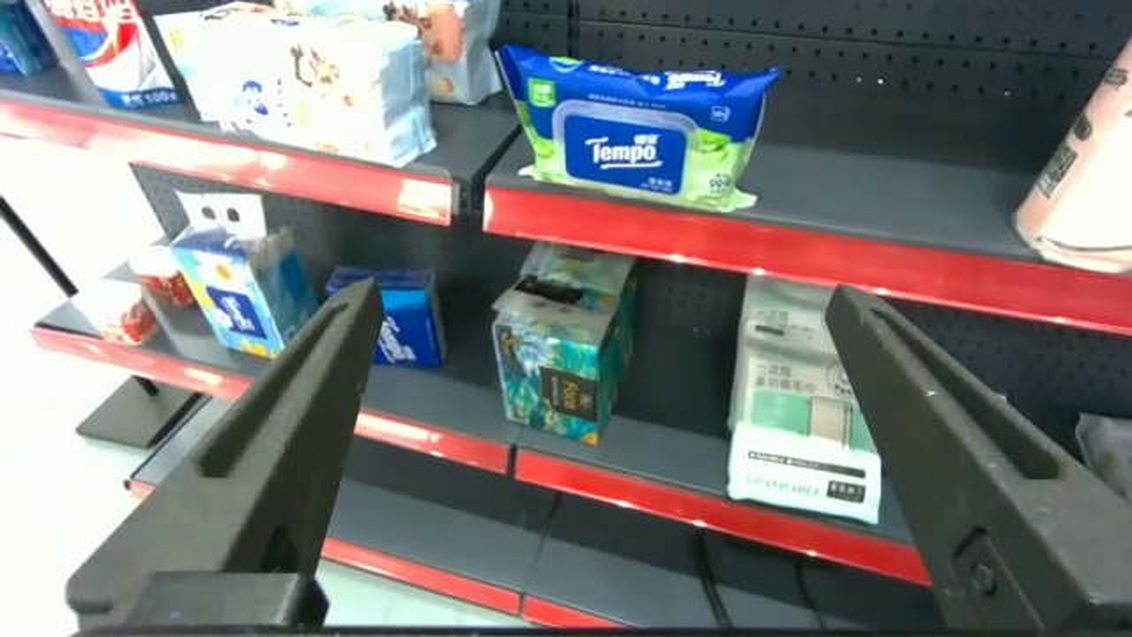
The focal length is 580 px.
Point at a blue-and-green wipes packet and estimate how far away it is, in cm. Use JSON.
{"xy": [639, 122], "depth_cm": 42.6}
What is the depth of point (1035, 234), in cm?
43.5
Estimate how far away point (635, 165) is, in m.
0.45
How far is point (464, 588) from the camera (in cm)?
98.4
